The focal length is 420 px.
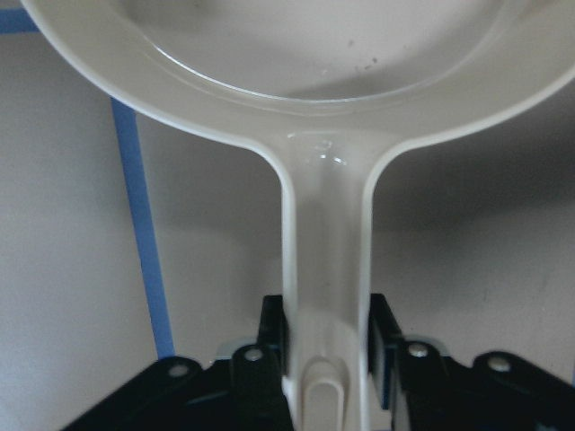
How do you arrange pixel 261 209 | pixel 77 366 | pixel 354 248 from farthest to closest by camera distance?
pixel 77 366
pixel 261 209
pixel 354 248

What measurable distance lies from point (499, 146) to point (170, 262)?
0.174 metres

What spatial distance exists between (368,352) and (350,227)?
0.042m

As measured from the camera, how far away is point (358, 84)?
0.616ft

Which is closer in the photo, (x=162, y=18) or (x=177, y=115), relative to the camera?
(x=177, y=115)

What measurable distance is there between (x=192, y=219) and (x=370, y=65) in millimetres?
112

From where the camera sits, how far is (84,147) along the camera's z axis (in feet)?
0.653

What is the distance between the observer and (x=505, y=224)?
216 millimetres

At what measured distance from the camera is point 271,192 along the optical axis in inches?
8.17

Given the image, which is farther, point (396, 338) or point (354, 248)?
point (354, 248)

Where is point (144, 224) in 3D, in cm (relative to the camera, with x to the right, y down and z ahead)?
(-7.6, 0.5, 21.1)

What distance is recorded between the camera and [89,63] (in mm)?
143

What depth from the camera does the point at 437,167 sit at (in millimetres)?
206

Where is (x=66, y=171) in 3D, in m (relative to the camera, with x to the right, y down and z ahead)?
(-0.110, -0.021, 0.202)

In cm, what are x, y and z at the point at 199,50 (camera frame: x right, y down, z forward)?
(-4.1, -7.1, 18.1)

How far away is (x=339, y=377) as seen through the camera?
0.483 feet

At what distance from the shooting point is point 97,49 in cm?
15.1

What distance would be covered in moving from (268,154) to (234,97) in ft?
0.177

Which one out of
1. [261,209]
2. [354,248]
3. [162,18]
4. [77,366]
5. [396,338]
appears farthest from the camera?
[77,366]

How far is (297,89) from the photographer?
0.617ft

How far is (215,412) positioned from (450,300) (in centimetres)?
17.0

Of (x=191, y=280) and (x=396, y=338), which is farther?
(x=191, y=280)

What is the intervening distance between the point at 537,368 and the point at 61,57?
213 millimetres
